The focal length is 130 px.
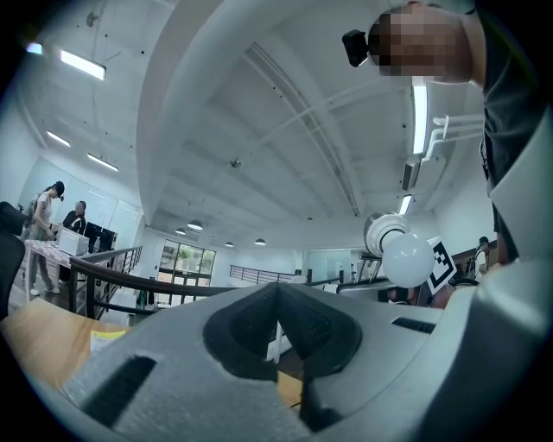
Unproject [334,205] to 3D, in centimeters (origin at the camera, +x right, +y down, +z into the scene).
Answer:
(222.8, -53.2, 472.9)

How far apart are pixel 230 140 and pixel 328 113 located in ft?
6.908

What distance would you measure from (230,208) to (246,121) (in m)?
4.012

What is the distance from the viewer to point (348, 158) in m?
2.391

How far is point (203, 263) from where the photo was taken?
23.572 feet

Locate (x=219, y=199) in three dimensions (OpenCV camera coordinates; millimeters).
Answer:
(-2320, -771, 4980)

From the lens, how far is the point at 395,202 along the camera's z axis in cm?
372.3

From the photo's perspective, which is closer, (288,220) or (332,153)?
(332,153)

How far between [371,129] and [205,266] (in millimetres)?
9378

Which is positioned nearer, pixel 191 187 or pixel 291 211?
pixel 191 187

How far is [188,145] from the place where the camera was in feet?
8.850

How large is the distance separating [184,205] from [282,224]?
4952mm

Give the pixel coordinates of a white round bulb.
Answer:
(407,258)

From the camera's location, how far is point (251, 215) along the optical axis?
19.955 feet

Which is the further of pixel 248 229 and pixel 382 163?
pixel 248 229

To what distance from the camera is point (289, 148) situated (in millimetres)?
2716

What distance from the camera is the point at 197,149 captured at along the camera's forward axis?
285.0 cm

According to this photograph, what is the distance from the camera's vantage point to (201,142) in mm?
2655
